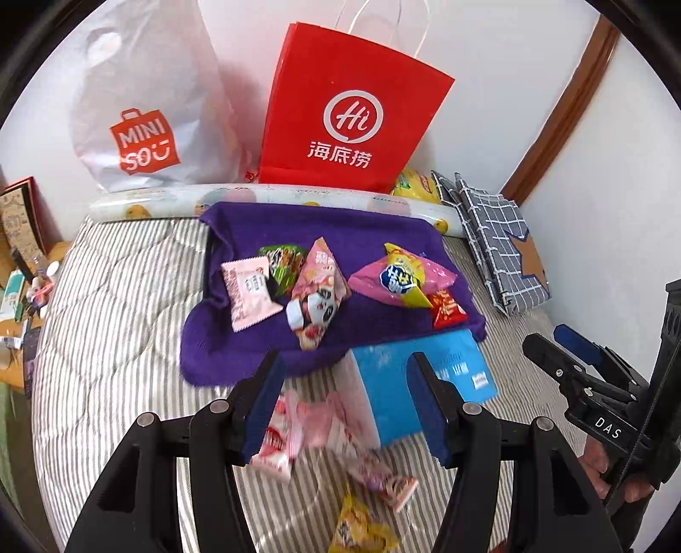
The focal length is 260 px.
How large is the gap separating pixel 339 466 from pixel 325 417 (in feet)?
0.20

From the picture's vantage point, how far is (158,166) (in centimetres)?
24.7

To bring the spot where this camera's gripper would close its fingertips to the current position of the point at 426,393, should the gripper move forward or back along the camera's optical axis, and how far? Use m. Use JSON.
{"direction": "back", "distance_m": 0.042}

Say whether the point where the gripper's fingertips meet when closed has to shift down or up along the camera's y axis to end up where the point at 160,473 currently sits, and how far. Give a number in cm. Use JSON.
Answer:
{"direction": "down", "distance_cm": 1.6}

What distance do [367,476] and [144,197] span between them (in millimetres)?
402

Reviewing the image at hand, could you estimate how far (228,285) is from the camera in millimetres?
258

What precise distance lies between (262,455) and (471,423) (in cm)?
18.3

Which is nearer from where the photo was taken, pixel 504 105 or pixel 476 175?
pixel 504 105

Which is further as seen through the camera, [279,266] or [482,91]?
[482,91]

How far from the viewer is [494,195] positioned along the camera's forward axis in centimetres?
56.0

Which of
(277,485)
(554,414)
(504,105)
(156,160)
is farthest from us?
(504,105)

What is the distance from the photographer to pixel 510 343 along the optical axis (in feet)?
1.24

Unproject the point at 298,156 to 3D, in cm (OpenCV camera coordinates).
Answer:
(-7.0, -19.6, 34.6)

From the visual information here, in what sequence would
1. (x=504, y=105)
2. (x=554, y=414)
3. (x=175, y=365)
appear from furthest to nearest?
(x=504, y=105), (x=554, y=414), (x=175, y=365)

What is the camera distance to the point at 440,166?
55.8 centimetres

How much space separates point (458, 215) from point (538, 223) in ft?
1.16

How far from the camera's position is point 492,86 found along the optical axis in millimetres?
376

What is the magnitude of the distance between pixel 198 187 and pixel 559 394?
0.69m

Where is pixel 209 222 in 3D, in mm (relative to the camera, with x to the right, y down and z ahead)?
(-159, -79, 270)

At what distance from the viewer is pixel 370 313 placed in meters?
0.31

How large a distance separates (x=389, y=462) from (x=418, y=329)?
16.7 cm

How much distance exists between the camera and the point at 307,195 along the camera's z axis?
343mm

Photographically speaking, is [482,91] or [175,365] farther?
[482,91]

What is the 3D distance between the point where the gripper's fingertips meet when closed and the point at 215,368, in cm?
13.0

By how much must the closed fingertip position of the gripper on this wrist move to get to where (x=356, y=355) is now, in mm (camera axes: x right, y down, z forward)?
(9, 21, 86)

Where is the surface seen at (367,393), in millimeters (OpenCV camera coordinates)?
(18, 82, 197)

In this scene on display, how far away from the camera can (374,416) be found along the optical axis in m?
0.19
